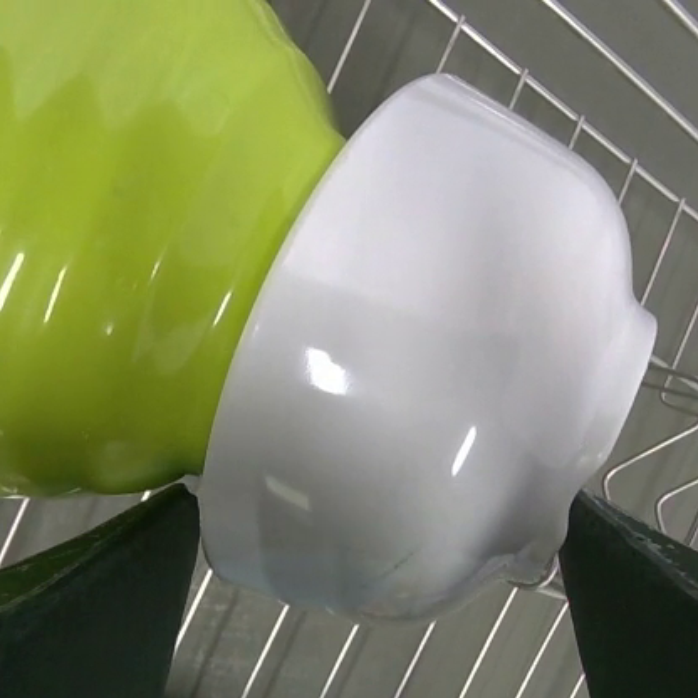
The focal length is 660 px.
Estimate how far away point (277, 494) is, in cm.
9.7
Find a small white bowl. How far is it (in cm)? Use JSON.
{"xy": [443, 353], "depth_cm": 9.4}
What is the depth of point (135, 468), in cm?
9.8
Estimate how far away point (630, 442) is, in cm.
31.0
